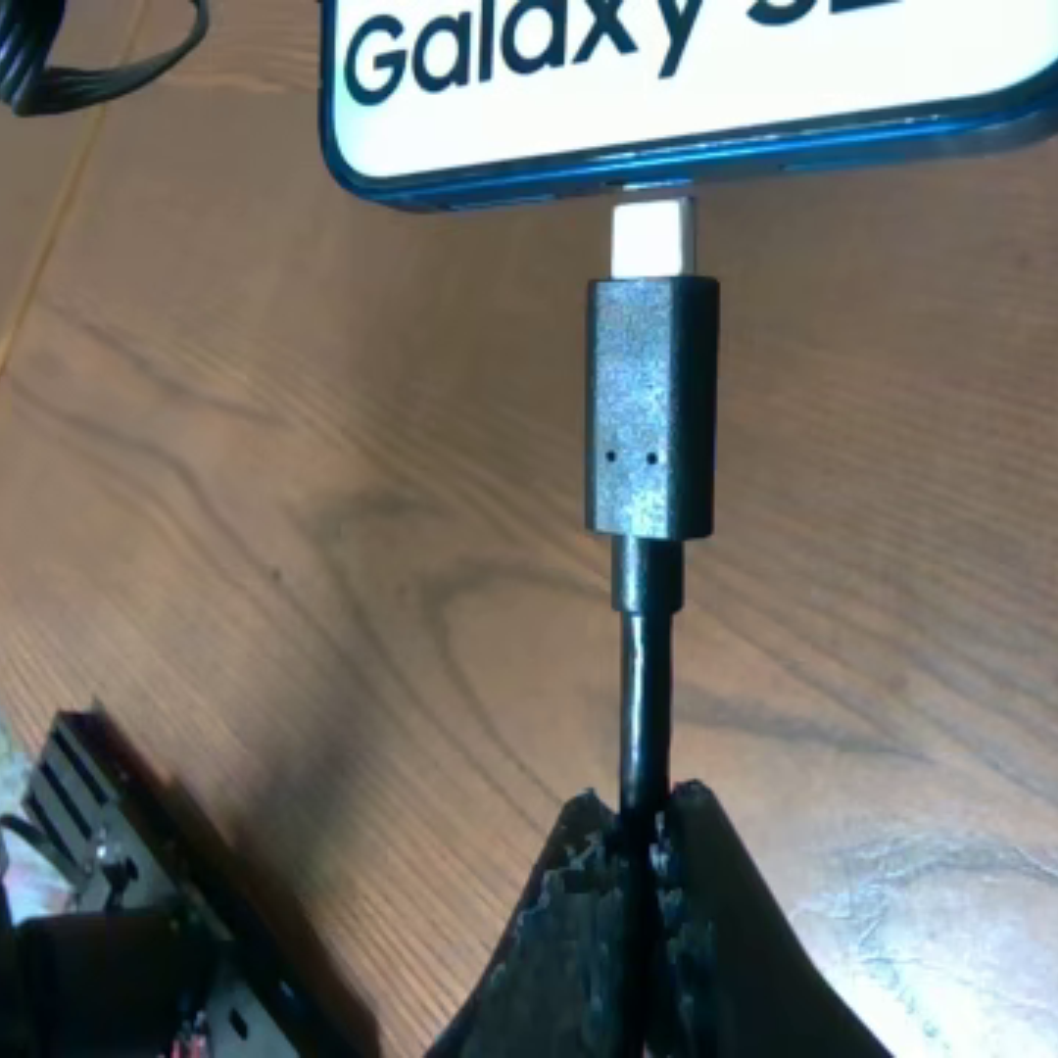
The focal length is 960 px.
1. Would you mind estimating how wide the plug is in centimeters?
1.2
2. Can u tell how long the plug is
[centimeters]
3.1
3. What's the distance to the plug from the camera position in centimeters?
8.8
